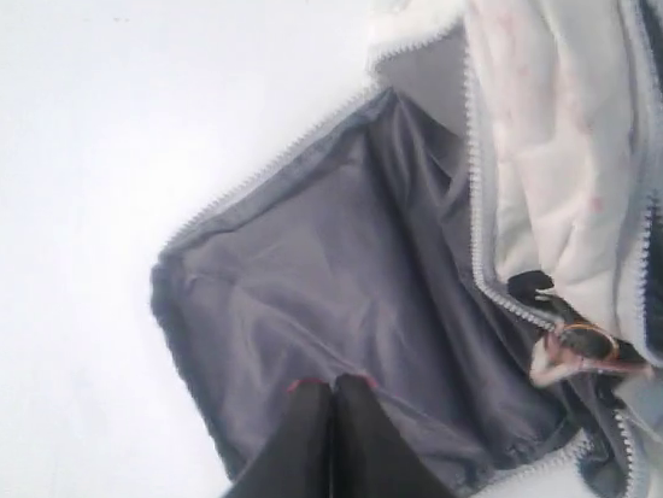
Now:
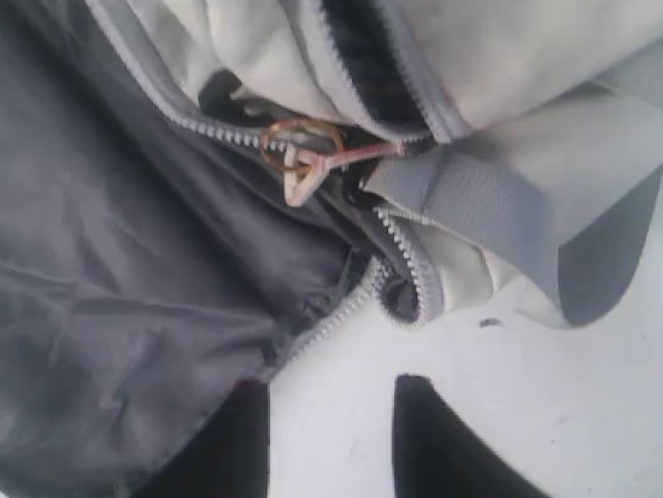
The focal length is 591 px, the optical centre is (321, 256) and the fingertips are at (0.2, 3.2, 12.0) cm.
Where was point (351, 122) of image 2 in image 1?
[626, 340]
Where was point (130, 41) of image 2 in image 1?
[484, 235]
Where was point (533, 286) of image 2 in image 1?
out of view
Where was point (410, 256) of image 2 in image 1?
[632, 452]
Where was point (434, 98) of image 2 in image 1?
out of view
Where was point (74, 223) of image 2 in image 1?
[370, 325]
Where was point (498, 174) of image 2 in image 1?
out of view
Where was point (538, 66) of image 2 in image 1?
out of view
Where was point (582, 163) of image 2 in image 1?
out of view
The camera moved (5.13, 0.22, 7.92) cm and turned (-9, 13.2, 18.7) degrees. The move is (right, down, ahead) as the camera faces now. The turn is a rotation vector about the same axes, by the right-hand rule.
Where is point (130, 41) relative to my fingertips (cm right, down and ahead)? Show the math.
In image 1: (484, 235)
Lens distortion: small
Corrected for the turn = (484, 235) rotated by (9, -13.2, -18.7) degrees = (318, 115)
Parallax in x = 318 - 130 = 188 px
Pixels from centre = 318 - 321 = -3 px
Depth = (focal length × move right - pixels from centre × move ahead) / parallax = (591 × 5.13 - (-3) × 7.92) / 188 = (3031.83 - (-23.76)) / 188 = 3055.59 / 188 = 16.3 cm
Right of the camera = (x - centre x) × depth / focal length = (130 - 321) × 16.3 / 591 = -5.3 cm
Down from the camera = (y - centre y) × depth / focal length = (41 - 256) × 16.3 / 591 = -5.9 cm
Offset = (right, down, depth) - fingertips = (-5.3, -5.9, 16.3) - (0.2, 3.2, 12.0) = (-5.5, -9.1, 4.3) cm
Between the fingers? no
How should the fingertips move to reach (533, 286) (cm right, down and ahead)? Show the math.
In image 1: out of view, so can't triangulate
Depth ≈ 20.5 cm
Right of the camera = (x - centre x) × depth / focal length = (533 - 321) × 20.5 / 591 = 7.4 cm
Down from the camera = (y - centre y) × depth / focal length = (286 - 256) × 20.5 / 591 = 1.0 cm
Offset = (right, down, depth) - fingertips = (7.4, 1.0, 20.5) - (0.2, 3.2, 12.0) = (7.2, -2.2, 8.5) cm
Between the fingers? no
